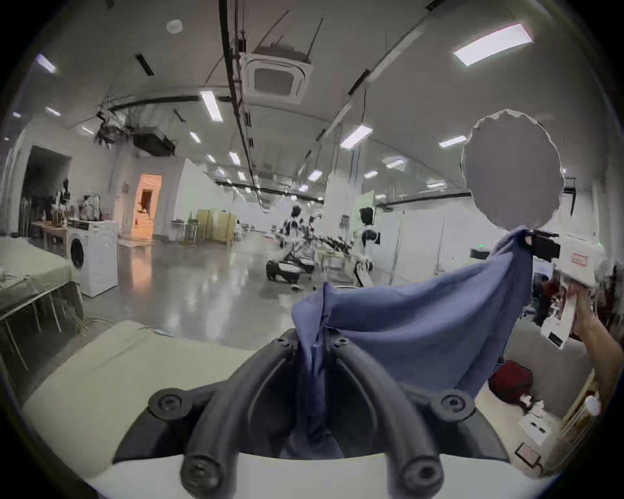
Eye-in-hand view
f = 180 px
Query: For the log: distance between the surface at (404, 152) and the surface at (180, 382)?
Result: 815 centimeters
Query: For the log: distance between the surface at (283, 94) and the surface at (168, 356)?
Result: 347 centimeters
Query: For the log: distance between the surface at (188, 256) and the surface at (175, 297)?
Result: 264 centimeters
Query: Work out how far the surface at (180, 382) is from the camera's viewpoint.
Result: 43 centimeters
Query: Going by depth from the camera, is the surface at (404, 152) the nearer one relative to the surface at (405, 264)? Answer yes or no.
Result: no
